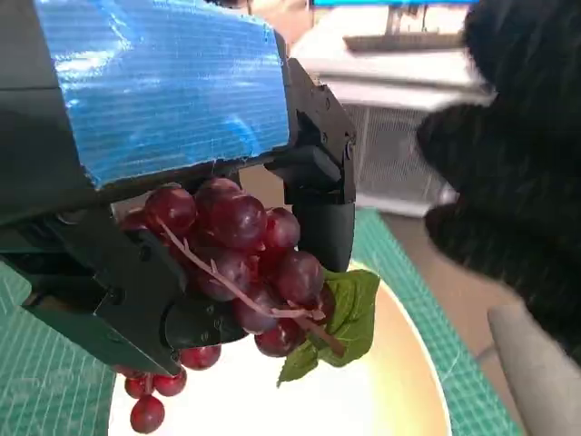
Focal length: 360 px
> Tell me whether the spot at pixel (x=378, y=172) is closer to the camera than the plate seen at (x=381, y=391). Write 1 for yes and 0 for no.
0
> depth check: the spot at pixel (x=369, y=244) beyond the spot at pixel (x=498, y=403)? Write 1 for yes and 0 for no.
1
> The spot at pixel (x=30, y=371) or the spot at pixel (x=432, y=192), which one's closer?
spot at pixel (x=30, y=371)
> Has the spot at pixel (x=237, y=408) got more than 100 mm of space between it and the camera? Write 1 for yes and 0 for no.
1
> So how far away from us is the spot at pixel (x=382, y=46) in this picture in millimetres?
1166
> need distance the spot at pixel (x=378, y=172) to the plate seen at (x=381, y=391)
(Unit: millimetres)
1240
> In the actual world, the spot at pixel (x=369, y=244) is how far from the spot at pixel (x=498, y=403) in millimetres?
218
